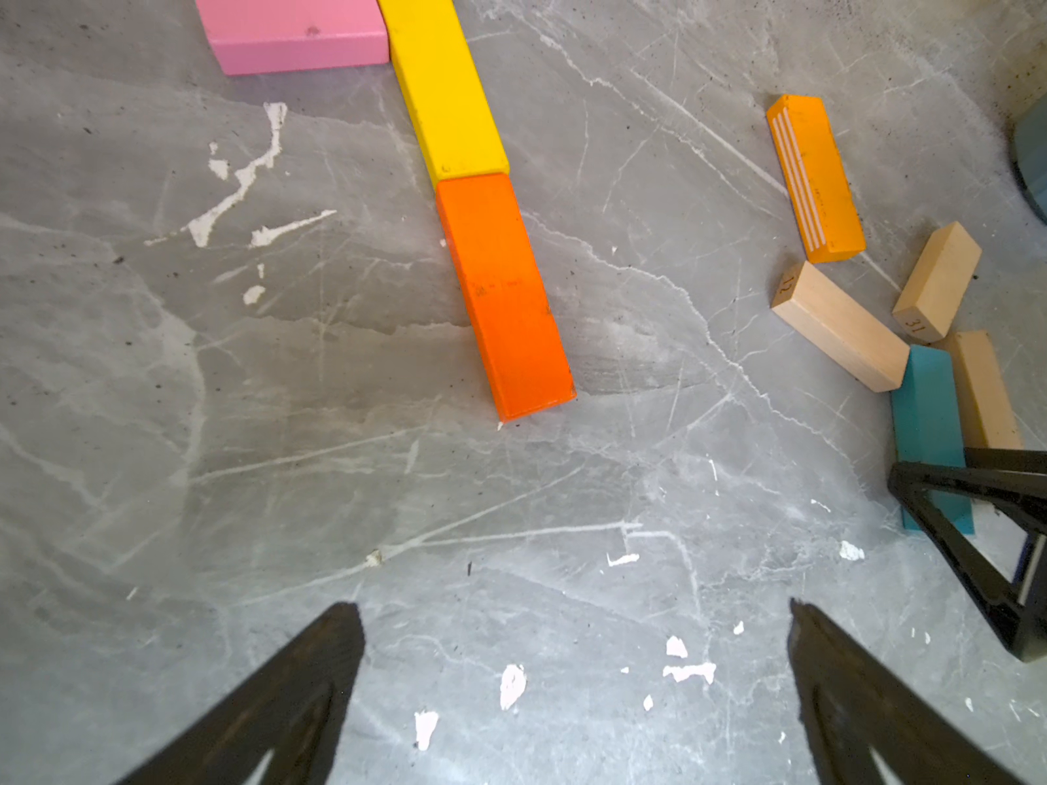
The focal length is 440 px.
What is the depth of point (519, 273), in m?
0.169
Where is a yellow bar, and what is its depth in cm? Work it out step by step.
Position in the image: (447, 87)
Edge pixels: (404, 100), (478, 75)
Size in the image = sqrt((478 - 404)^2 + (100 - 75)^2) = 78 px
Actual size: about 3.2 cm
Depth = focal length * actual size / size in the image = 440 * 3.2 / 78 = 18.1 cm
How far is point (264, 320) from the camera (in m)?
0.152
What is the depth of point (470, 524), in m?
0.159
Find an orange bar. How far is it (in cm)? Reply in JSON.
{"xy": [504, 293], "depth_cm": 16.6}
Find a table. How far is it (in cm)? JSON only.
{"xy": [138, 408], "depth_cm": 13.6}
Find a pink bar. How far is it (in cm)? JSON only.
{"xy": [295, 33], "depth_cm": 16.0}
